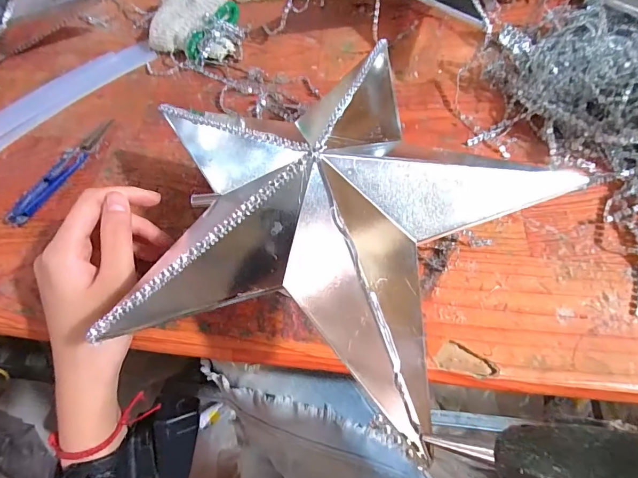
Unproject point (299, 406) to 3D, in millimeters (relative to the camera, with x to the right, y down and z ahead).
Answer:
(-17, 148, 338)

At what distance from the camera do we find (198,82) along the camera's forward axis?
0.38 metres

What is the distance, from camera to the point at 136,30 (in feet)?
1.39

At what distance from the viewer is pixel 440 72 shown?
0.38 metres

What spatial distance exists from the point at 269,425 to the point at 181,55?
0.36 meters

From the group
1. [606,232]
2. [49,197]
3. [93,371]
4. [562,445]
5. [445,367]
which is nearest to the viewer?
[562,445]

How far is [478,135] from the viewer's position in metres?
0.34

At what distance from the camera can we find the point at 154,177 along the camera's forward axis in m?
0.33

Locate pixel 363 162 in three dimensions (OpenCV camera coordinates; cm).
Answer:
(2.2, -3.8, 19.7)

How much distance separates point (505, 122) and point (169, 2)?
346mm

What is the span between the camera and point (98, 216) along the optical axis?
0.24m

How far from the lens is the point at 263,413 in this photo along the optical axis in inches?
13.45

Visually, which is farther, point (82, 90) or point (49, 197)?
point (82, 90)

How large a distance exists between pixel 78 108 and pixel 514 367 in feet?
1.40

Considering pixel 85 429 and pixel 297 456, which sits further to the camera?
pixel 297 456

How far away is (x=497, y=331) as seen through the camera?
0.25 metres

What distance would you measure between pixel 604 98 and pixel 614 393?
210mm

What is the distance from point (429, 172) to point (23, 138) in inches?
14.43

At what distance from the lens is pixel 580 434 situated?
0.11 meters

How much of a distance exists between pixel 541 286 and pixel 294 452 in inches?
9.47

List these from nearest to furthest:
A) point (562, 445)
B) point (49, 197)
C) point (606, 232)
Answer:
point (562, 445), point (606, 232), point (49, 197)

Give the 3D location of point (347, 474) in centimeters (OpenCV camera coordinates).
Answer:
(2.4, 19.7, 31.9)

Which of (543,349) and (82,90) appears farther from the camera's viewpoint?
(82,90)
